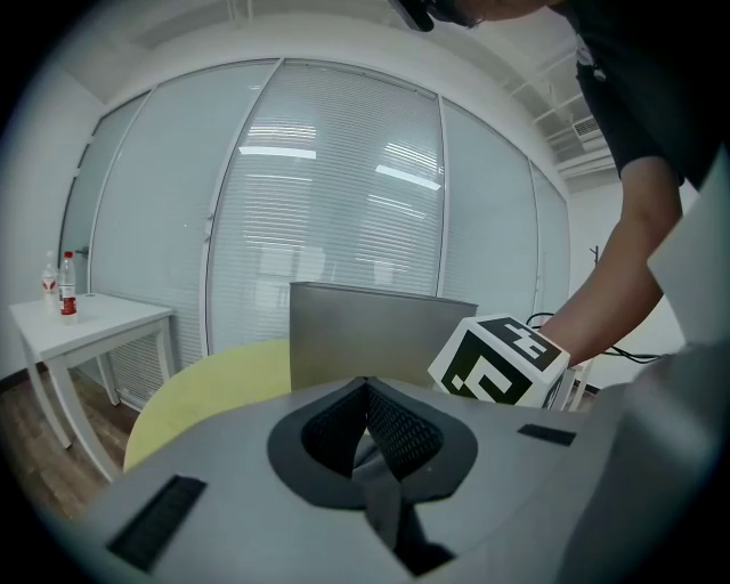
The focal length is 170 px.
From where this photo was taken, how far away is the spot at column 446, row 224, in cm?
84.1
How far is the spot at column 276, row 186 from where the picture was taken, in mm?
633
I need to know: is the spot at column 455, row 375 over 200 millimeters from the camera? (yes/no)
no
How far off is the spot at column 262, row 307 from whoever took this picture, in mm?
674
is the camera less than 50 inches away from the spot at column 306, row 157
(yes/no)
yes
